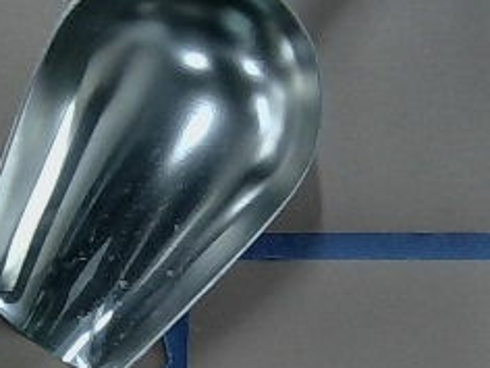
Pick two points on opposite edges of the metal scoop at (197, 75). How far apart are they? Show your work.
Actual size ≈ 9.5 cm
Endpoints: (60, 22), (319, 123)
Apparent size = √((319 − 60)² + (123 − 22)²) = 278 px
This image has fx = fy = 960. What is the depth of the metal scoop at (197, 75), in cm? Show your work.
Distance = focal length × actual size / apparent size = 960 × 9.5 / 278 = 32.8 cm
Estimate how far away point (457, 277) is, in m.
0.349
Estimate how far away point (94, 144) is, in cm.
34.4
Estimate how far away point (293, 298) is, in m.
0.354
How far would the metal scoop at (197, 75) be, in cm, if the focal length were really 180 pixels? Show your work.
Distance = focal length × actual size / apparent size = 180 × 9.5 / 278 = 6.2 cm
